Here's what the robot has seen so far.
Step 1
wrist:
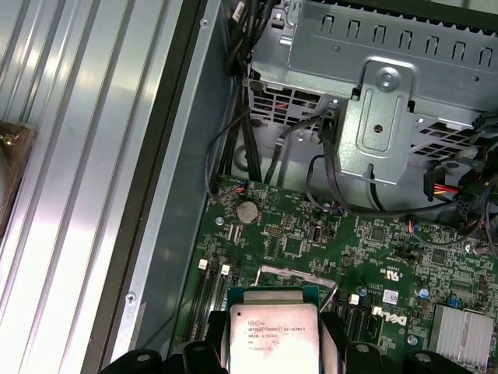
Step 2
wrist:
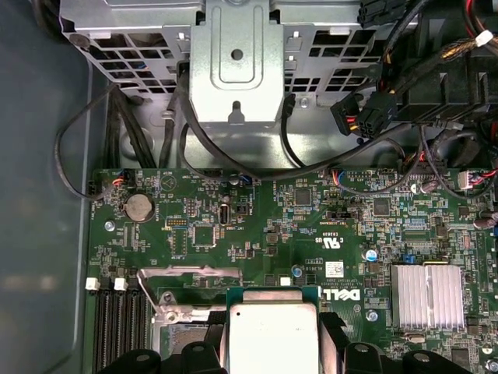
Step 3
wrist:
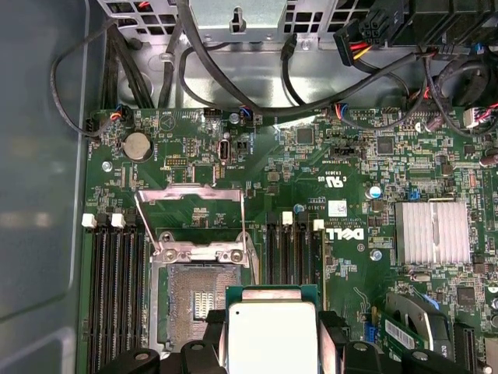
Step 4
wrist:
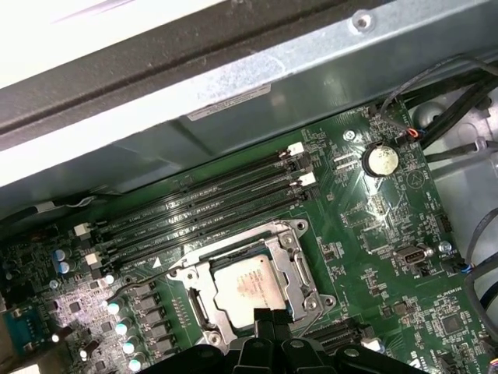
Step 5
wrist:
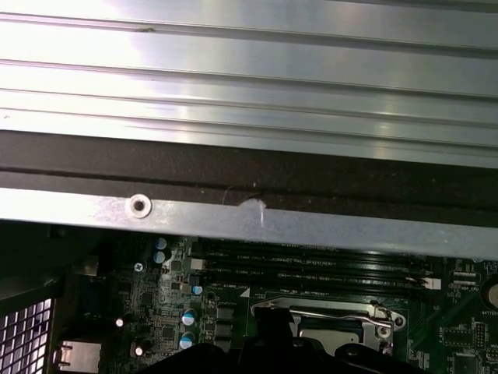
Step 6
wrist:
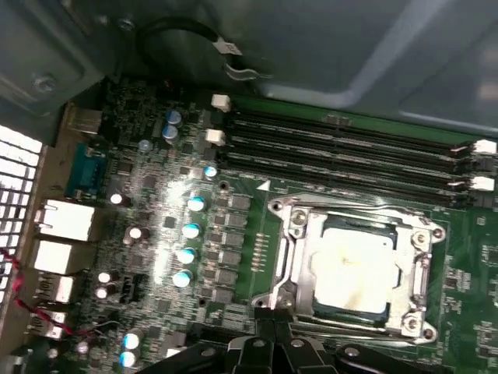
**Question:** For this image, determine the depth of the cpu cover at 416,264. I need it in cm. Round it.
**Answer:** approximately 17 centimeters

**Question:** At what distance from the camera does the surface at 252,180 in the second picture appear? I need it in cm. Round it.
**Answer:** approximately 23 centimeters

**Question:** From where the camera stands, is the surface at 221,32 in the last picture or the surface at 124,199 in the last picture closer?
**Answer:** the surface at 221,32 in the last picture

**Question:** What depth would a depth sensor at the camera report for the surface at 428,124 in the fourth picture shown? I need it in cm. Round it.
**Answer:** approximately 22 centimeters

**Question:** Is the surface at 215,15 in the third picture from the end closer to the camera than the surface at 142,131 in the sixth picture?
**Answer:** yes

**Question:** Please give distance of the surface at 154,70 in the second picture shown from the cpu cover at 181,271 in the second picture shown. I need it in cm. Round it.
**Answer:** approximately 14 centimeters

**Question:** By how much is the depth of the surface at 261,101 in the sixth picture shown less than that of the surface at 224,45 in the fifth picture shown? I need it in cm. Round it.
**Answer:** 6 centimeters

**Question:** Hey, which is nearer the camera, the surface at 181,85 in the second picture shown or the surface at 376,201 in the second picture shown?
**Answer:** the surface at 181,85 in the second picture shown

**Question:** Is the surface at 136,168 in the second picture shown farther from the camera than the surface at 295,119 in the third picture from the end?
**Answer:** yes

